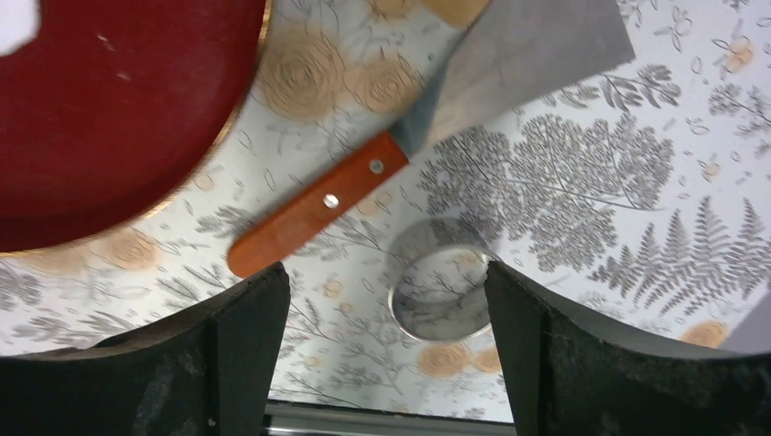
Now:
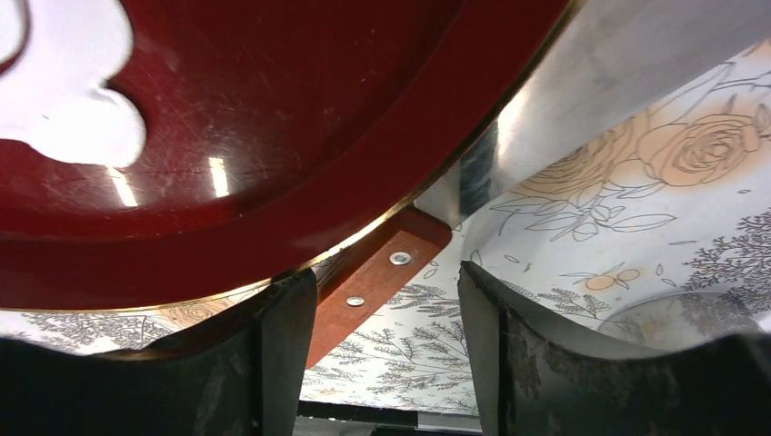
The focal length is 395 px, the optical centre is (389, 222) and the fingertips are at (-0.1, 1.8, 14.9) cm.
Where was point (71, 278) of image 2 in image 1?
out of view
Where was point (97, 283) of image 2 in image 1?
out of view
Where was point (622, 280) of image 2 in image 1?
[382, 203]
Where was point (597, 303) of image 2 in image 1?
[374, 231]
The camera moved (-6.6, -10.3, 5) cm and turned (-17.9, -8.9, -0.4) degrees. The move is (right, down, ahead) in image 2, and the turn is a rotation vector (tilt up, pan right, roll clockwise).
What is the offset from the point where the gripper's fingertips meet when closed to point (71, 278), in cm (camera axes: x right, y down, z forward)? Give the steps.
Match in image 1: out of view, so can't triangulate
Depth by eye ≈ 13.1 cm
Right of the camera ≈ -10.7 cm
Down from the camera ≈ 1.9 cm
Offset = (right, down, depth) - fingertips = (-10.7, 1.9, 13.1) - (-0.1, 1.8, 14.9) = (-10.6, 0.1, -1.8) cm
Between the fingers? no
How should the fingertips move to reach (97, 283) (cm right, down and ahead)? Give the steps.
Match in image 1: out of view, so can't triangulate
Depth by eye ≈ 13.0 cm
Right of the camera = (x - centre x) · depth / focal length = (97 - 389) · 13.0 / 395 = -9.6 cm
Down from the camera = (y - centre y) · depth / focal length = (283 - 222) · 13.0 / 395 = 2.0 cm
Offset = (right, down, depth) - fingertips = (-9.6, 2.0, 13.0) - (-0.1, 1.8, 14.9) = (-9.5, 0.2, -1.9) cm
Between the fingers? no
